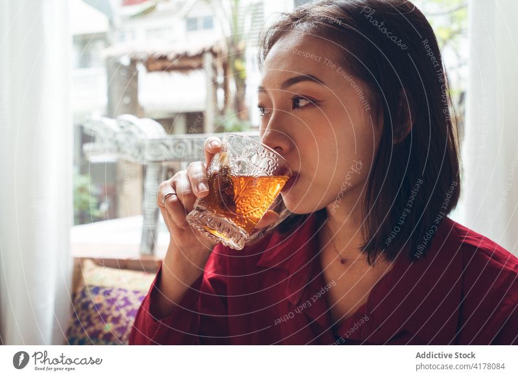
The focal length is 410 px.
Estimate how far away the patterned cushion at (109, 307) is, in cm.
79.4
